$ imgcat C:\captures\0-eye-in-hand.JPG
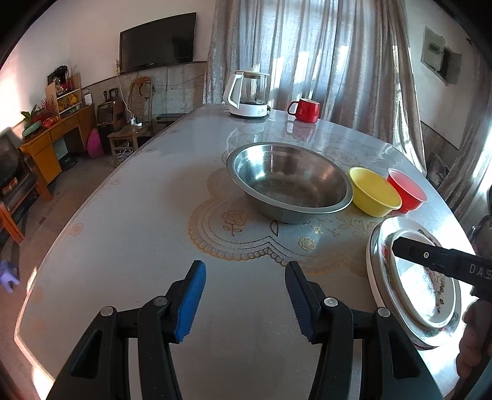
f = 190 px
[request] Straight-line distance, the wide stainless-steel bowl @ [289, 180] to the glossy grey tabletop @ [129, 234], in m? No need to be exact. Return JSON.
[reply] {"estimate_m": 0.25}
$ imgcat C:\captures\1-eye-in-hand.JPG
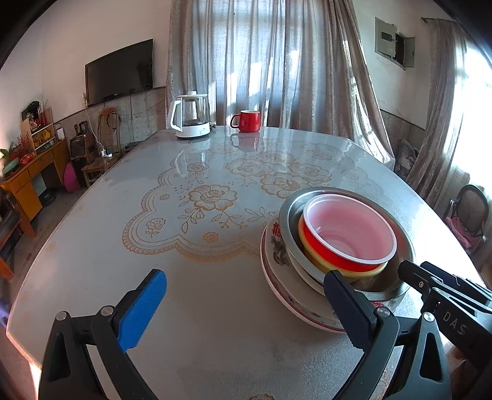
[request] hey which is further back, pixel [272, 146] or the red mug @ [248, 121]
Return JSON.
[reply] {"estimate": "red mug @ [248, 121]"}
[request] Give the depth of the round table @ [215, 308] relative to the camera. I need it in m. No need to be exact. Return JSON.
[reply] {"estimate_m": 0.18}
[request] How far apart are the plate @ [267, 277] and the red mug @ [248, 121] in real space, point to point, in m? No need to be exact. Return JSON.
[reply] {"estimate_m": 0.66}
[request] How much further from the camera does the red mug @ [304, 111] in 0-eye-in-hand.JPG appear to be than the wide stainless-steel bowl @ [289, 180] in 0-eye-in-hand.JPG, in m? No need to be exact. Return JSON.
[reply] {"estimate_m": 0.31}
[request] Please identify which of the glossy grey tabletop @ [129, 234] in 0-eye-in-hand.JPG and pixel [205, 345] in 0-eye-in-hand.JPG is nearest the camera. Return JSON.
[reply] {"estimate": "pixel [205, 345] in 0-eye-in-hand.JPG"}
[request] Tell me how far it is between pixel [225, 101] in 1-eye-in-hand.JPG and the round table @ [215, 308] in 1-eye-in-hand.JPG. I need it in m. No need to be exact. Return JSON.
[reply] {"estimate_m": 1.84}
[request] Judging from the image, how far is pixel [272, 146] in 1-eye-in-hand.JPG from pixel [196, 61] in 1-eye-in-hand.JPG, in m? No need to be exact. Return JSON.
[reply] {"estimate_m": 1.56}
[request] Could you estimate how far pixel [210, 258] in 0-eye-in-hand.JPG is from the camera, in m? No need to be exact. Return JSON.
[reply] {"estimate_m": 0.20}
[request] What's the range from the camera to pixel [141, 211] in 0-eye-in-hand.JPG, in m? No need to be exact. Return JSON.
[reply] {"estimate_m": 0.23}
